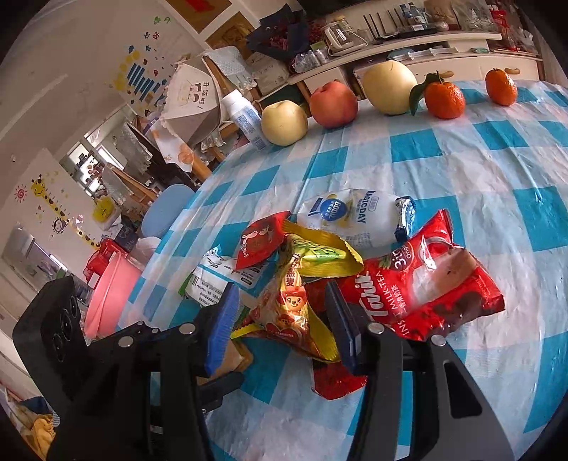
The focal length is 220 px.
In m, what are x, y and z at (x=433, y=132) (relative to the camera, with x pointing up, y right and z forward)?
(0.112, 0.172, 0.181)

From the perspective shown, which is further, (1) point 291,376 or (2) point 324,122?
(2) point 324,122

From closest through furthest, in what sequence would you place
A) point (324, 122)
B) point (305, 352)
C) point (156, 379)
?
point (305, 352), point (156, 379), point (324, 122)

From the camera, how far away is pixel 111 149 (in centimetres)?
357.2

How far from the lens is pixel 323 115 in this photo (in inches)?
11.34

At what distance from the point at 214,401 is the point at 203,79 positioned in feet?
4.592

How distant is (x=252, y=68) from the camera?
1243mm

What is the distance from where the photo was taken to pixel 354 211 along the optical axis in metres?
0.153

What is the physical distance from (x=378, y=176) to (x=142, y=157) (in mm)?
1568

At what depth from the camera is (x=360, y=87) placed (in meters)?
0.986

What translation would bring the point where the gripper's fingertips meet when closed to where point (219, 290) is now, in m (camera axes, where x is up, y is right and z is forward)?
(-0.014, -0.053, 0.046)

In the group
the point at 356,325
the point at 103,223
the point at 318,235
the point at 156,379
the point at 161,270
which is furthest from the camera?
the point at 103,223

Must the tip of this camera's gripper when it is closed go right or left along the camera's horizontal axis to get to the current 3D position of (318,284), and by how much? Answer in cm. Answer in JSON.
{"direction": "right", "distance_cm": 2.2}

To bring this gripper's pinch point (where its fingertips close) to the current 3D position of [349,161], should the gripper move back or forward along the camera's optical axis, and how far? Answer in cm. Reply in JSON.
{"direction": "forward", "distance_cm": 10.4}

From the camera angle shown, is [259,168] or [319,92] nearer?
[319,92]

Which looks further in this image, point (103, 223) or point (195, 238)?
point (103, 223)

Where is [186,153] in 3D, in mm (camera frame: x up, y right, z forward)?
(528, -637, 1310)

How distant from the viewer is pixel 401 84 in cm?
19.6

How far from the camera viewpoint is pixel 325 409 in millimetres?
93

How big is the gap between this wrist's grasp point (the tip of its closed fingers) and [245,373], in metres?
0.075

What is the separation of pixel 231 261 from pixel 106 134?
5.470 metres

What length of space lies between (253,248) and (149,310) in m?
0.229

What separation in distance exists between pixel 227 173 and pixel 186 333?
419 mm

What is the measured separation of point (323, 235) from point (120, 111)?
18.160ft

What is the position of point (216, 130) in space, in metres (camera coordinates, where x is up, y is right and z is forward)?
(0.692, -0.441, 1.332)

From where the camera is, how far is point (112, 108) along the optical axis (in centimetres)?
299.7

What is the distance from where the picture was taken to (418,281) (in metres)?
0.100
